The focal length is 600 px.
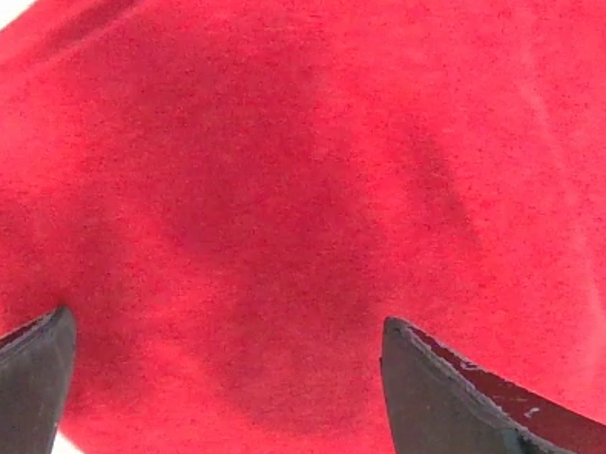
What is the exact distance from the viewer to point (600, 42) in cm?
14.5

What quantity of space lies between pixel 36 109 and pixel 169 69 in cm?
3.1

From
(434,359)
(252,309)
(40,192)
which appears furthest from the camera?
(252,309)

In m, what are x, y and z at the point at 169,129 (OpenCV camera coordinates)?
(-0.030, -0.022, 0.136)

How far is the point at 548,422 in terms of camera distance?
0.280 ft

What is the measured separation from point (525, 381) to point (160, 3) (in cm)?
14.4

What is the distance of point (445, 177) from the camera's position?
15.2cm

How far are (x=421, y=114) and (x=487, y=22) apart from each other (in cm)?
2.4

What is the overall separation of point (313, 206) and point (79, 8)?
0.069 meters

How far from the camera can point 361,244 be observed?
0.509 ft

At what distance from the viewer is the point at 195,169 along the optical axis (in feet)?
0.461

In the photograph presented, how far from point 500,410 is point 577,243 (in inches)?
3.55

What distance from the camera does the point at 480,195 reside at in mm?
155

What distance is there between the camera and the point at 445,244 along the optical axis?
159mm

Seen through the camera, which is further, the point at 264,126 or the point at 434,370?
the point at 264,126

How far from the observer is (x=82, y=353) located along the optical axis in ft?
0.508

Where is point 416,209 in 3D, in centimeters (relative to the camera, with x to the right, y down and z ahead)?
(2.8, -0.4, 15.4)

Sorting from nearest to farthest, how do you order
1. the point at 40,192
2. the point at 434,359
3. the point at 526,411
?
the point at 526,411, the point at 434,359, the point at 40,192

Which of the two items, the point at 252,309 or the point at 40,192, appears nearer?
the point at 40,192

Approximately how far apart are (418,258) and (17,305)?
10.4 cm

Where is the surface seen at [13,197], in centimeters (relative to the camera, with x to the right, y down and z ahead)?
(-6.8, -0.7, 13.6)

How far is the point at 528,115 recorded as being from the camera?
0.149 m

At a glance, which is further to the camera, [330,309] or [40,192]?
[330,309]
